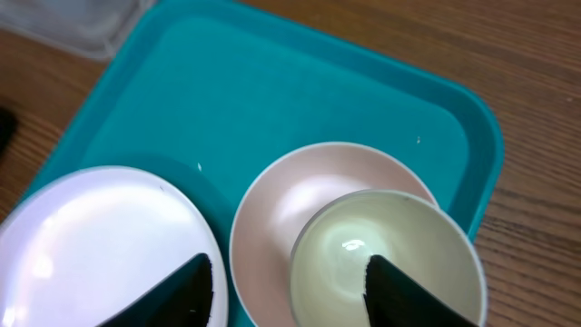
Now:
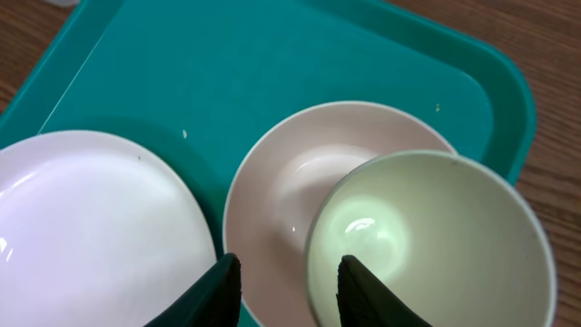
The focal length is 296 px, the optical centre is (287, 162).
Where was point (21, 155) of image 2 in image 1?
[66, 188]
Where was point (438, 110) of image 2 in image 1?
[418, 142]
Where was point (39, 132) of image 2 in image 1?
[79, 167]
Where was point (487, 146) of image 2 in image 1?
[463, 174]
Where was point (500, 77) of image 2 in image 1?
[472, 112]
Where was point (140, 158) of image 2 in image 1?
[162, 188]
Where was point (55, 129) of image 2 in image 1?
[93, 165]
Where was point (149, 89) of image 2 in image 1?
[169, 128]
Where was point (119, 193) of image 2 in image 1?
[144, 218]
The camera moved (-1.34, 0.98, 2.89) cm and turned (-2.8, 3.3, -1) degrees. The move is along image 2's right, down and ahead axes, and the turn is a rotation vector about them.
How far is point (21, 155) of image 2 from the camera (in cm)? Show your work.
Match in image 1: (66, 188)
Lens distortion: small
Without the rotation = (66, 188) rotated by (2.8, -3.3, 1) degrees = (39, 170)
Parallax in x = 39 - 21 = 18 px
Pixels from centre = 39 - 287 = -248 px
Depth = (focal length * move right - pixels from centre * move ahead) / parallax = (296 * (-1.34) - (-248) * 2.89) / 18 = (-396.64 - (-716.72)) / 18 = 320.08 / 18 = 17.8 cm
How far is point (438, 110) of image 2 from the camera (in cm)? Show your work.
Match in image 1: (418, 142)
Lens distortion: small
Without the rotation = (418, 142) rotated by (2.8, -3.3, 1) degrees = (399, 130)
Parallax in x = 399 - 438 = -39 px
Pixels from centre = 399 - 287 = 112 px
Depth = (focal length * move right - pixels from centre * move ahead) / parallax = (296 * (-1.34) - 112 * 2.89) / (-39) = (-396.64 - 323.68) / (-39) = -720.32 / (-39) = 18.5 cm
